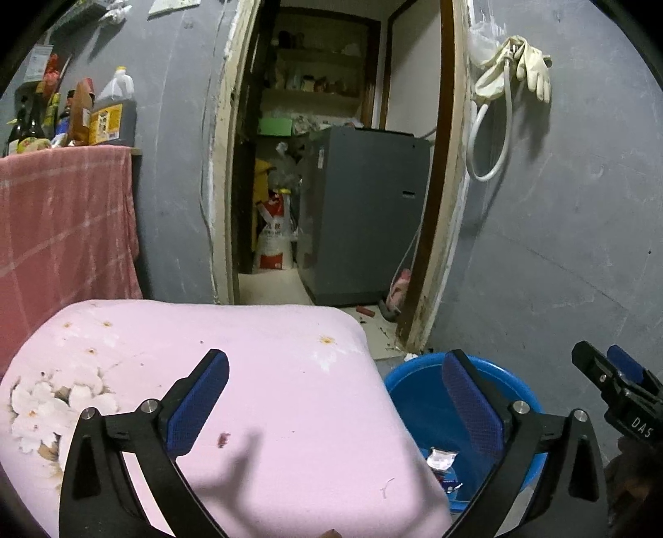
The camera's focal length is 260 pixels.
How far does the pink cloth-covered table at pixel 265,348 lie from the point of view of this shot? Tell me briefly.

Estimated at 0.239 m.

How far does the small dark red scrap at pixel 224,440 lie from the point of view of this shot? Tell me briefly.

Estimated at 0.139 m.

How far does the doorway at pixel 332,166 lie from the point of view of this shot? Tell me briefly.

Estimated at 0.947 m.

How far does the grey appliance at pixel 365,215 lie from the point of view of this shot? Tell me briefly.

Estimated at 1.078 m.

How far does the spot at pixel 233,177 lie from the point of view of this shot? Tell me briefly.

Estimated at 0.619 m.

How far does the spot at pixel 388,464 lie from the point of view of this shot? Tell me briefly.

Estimated at 0.134 m.

